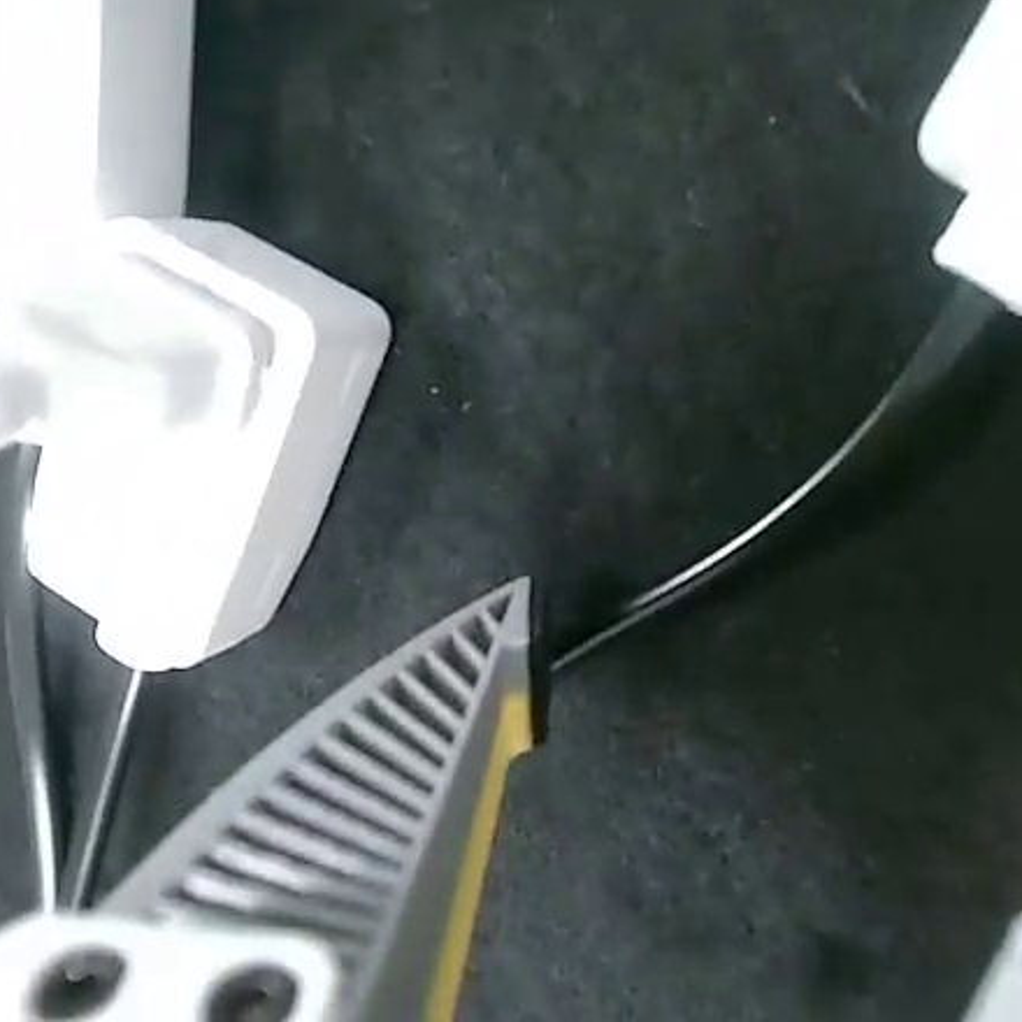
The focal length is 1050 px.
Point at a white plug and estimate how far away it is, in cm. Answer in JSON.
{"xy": [189, 377], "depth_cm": 10.6}
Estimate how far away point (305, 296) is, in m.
0.12
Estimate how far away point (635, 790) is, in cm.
13.0
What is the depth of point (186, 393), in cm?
10.7
